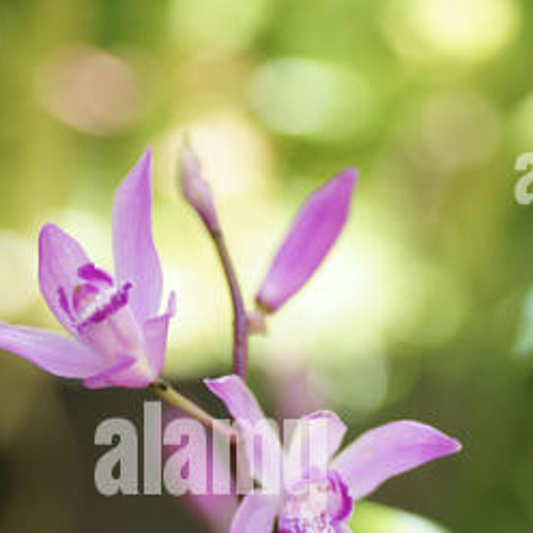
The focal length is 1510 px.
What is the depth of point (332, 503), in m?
0.256
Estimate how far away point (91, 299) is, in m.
0.257
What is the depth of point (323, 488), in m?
0.258
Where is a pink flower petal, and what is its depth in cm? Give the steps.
Position in the image: (136, 239)
Opposite edges: (142, 319), (147, 149)
Size in pixels = sqrt((147 - 142)**2 + (319 - 149)**2) = 170 px
Physical size ~ 2.9 cm
Distance from the camera = focal length * physical size / size in pixels = 1510 * 2.9 / 170 = 25.8 cm
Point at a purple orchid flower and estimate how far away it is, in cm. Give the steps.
Position in the image: (317, 480)
Opposite edges: (241, 501), (456, 441)
Size in pixels = sqrt((456 - 241)**2 + (501 - 441)**2) = 223 px
Physical size ~ 3.8 cm
Distance from the camera = focal length * physical size / size in pixels = 1510 * 3.8 / 223 = 25.7 cm
